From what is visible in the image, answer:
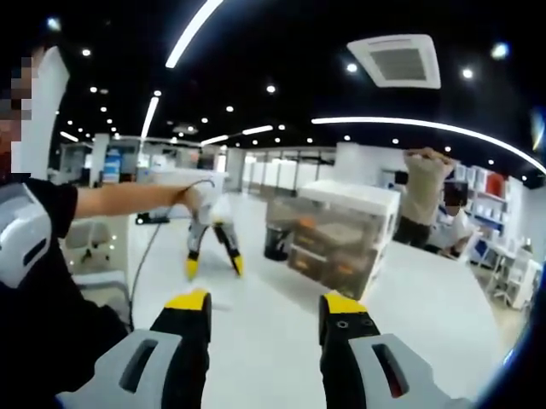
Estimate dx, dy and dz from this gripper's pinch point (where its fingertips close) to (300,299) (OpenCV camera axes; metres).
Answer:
(0.056, 0.132, 0.217)

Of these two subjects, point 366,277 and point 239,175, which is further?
point 239,175

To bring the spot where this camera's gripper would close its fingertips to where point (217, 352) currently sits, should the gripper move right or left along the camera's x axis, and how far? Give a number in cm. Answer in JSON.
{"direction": "left", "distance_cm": 8.4}

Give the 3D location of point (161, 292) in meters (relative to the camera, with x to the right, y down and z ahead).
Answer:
(-0.212, 0.163, 0.287)

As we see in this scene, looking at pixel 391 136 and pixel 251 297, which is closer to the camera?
pixel 251 297

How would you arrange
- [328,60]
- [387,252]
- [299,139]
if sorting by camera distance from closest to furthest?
[387,252] < [328,60] < [299,139]

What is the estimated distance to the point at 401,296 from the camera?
1.120ft

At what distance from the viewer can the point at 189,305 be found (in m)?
0.08

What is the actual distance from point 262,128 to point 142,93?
3.40 m

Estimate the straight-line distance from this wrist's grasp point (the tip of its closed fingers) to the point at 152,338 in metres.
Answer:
0.10

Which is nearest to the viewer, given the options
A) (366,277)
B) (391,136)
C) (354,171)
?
(366,277)

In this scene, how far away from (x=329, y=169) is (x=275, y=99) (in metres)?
2.65

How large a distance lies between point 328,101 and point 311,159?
234.6 cm

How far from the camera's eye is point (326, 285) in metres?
0.39

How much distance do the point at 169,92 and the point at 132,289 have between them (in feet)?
13.96

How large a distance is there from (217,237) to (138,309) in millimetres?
253

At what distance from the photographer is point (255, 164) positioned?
209.58 inches

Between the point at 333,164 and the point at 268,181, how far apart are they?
2.00 m

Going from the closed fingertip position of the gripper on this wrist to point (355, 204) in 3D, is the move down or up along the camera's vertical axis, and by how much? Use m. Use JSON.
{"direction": "up", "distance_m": 0.069}

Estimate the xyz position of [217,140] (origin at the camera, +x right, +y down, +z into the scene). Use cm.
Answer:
(-157.0, -216.4, 507.4)

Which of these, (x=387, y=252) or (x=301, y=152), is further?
(x=301, y=152)

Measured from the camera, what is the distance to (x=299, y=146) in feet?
17.34

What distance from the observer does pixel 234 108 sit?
386.1 centimetres

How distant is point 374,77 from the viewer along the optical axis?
4.725ft

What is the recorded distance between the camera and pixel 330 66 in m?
1.85

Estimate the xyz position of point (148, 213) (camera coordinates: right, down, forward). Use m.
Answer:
(-0.583, 0.012, 0.744)

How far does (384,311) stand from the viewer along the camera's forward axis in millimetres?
292
